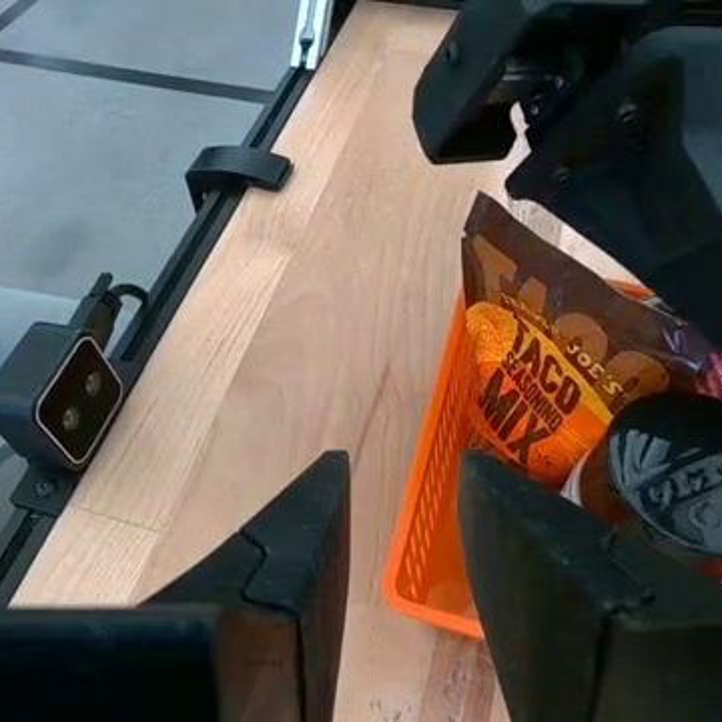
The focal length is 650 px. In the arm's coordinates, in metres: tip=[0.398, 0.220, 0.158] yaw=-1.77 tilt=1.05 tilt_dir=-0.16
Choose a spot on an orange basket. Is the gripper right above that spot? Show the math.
Orange basket: pixel (426, 512)
Where the gripper would land: (398, 693)
Gap right in the image ≈ 0.012 m
Gap up in the image ≈ 0.050 m
Image right, in the arm's axes = (cos(yaw), sin(yaw)) = (cos(-1.77), sin(-1.77)) = (-0.198, -0.980)
Image up, in the arm's axes = (-sin(yaw), cos(yaw)) = (0.980, -0.198)
Move = gap right · image right + gap up · image up = 0.012 · (-0.198, -0.980) + 0.050 · (0.980, -0.198) = (0.047, -0.022) m
Target = tip + move = (0.398, 0.220) + (0.047, -0.022) = (0.445, 0.198) m
Distance to move = √(0.047² + (-0.022)²) = 0.052 m
Lined up (within 0.02 m)? 0.052 ≥ 0.02, so no
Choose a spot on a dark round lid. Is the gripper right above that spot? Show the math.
Dark round lid: pixel (698, 468)
Where the gripper would land: (398, 693)
Gap right in the image ≈ 0.069 m
Gap up in the image ≈ 0.020 m
Image right, in the arm's axes = (cos(yaw), sin(yaw)) = (cos(-1.77), sin(-1.77)) = (-0.198, -0.980)
Image up, in the arm's axes = (-sin(yaw), cos(yaw)) = (0.980, -0.198)
Move = gap right · image right + gap up · image up = 0.069 · (-0.198, -0.980) + 0.020 · (0.980, -0.198) = (0.006, -0.072) m
Target = tip + move = (0.398, 0.220) + (0.006, -0.072) = (0.404, 0.148) m
Distance to move = √(0.006² + (-0.072)²) = 0.072 m
Lined up (within 0.02 m)? 0.072 ≥ 0.02, so no
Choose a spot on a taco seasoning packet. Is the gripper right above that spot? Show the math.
Taco seasoning packet: pixel (582, 349)
Where the gripper would land: (398, 693)
Gap right in the image ≈ 0.052 m
Gap up in the image ≈ 0.059 m
Image right, in the arm's axes = (cos(yaw), sin(yaw)) = (cos(-1.77), sin(-1.77)) = (-0.198, -0.980)
Image up, in the arm's axes = (-sin(yaw), cos(yaw)) = (0.980, -0.198)
Move = gap right · image right + gap up · image up = 0.052 · (-0.198, -0.980) + 0.059 · (0.980, -0.198) = (0.048, -0.063) m
Target = tip + move = (0.398, 0.220) + (0.048, -0.063) = (0.446, 0.157) m
Distance to move = √(0.048² + (-0.063)²) = 0.079 m
Lined up (within 0.02 m)? 0.079 ≥ 0.02, so no
